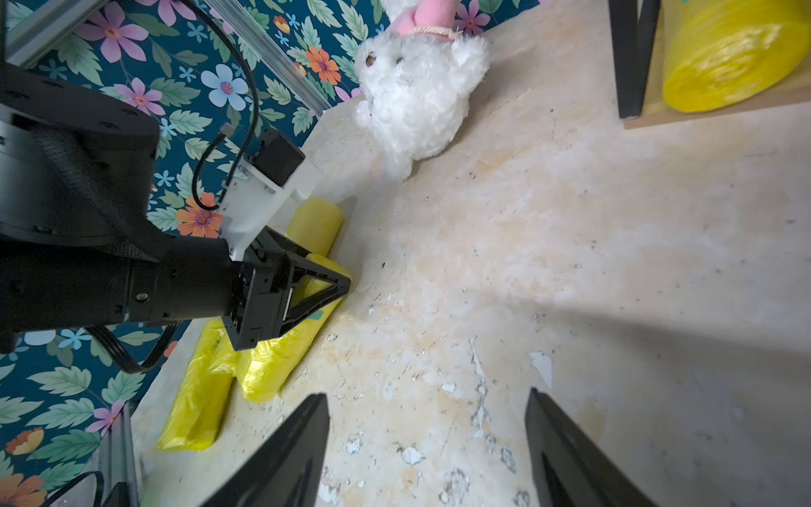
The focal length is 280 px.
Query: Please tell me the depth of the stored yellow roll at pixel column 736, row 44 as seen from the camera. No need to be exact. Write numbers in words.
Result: Five inches.
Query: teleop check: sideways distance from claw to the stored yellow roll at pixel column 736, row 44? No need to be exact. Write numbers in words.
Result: Right by six inches.
